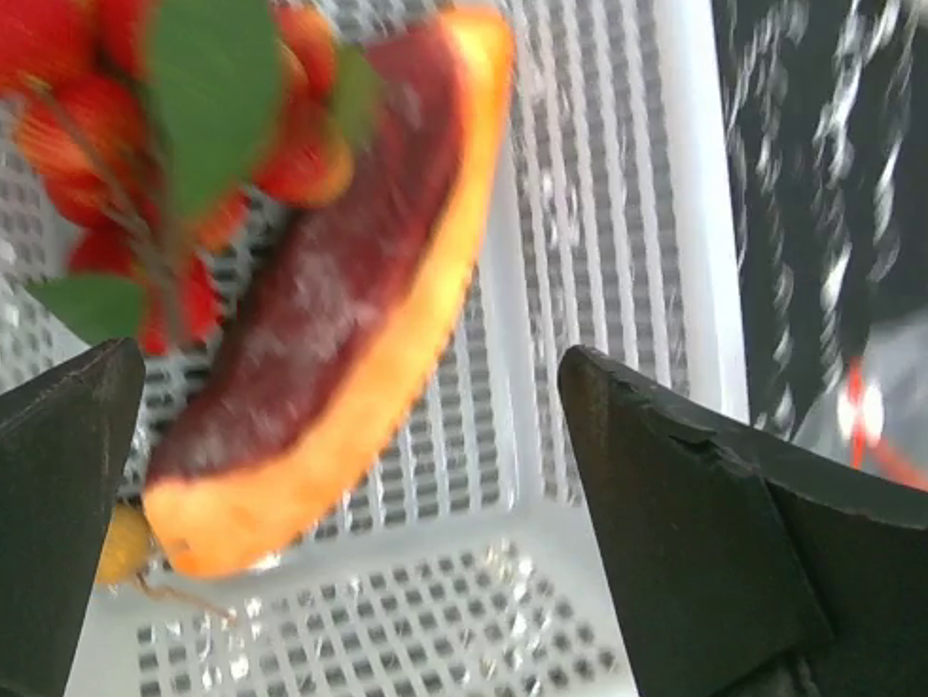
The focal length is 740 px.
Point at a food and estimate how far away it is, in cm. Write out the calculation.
Pixel: (330, 351)
Endpoints: (202, 577), (503, 22)
Size in pixels = sqrt((503 - 202)^2 + (577 - 22)^2) = 631 px
Actual size: about 25.2 cm
Depth = focal length * actual size / size in pixels = 740 * 25.2 / 631 = 29.6 cm
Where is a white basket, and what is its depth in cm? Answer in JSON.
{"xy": [447, 595], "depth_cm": 30.2}
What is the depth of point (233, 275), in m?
0.31
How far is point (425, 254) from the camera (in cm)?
30.4
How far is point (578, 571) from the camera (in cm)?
30.5
